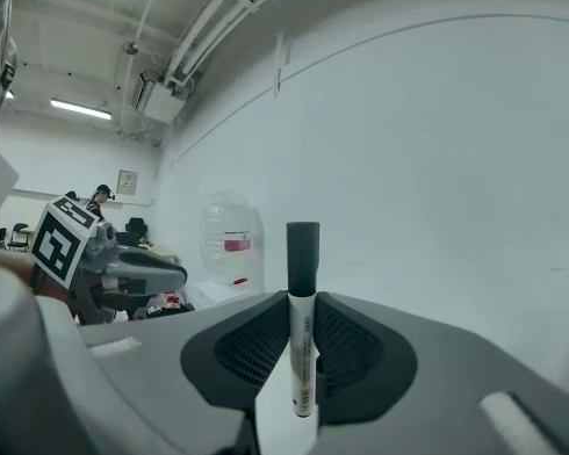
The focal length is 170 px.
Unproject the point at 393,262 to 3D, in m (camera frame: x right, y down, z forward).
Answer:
(0.368, 0.129, 0.531)

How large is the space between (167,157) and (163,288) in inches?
146.80

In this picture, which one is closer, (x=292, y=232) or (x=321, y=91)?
(x=292, y=232)

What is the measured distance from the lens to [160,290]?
0.638ft

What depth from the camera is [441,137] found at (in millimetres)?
396

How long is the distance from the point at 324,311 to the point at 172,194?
296.2 centimetres

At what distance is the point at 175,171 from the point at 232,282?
2.309 metres

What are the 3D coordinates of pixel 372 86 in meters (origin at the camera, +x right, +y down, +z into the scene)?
(0.356, -0.595, 0.545)

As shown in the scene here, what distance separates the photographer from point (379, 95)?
20.91 inches

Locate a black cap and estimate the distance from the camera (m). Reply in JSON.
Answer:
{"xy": [303, 257], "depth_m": 0.099}

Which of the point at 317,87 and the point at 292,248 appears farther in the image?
the point at 317,87

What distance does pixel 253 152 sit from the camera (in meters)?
1.068

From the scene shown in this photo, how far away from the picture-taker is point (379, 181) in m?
0.562

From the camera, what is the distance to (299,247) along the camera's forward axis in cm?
9.9

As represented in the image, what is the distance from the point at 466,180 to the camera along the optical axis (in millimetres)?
357

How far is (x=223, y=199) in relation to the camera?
0.889 metres

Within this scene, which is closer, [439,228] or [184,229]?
[439,228]

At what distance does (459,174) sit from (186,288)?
2.465 meters
